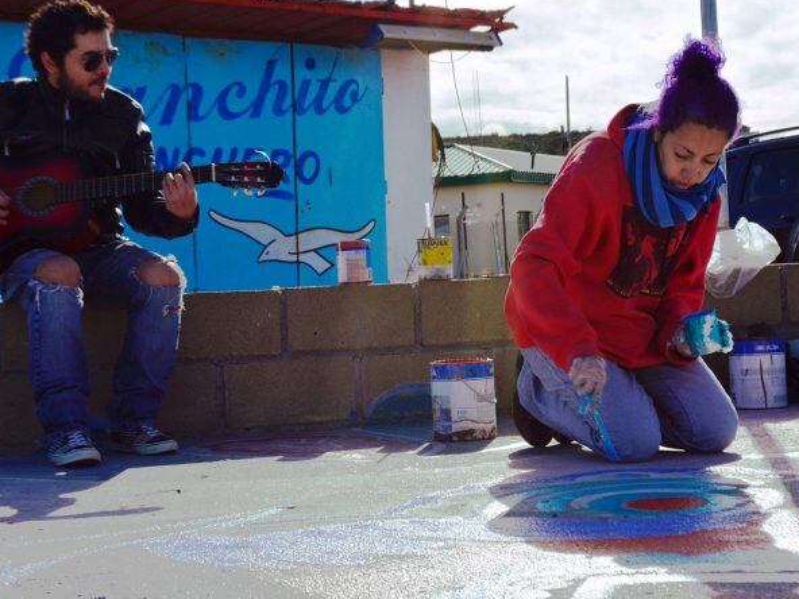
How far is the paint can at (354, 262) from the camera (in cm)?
509.8
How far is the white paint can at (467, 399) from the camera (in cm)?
448.4
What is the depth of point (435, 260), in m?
5.285
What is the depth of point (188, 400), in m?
4.852
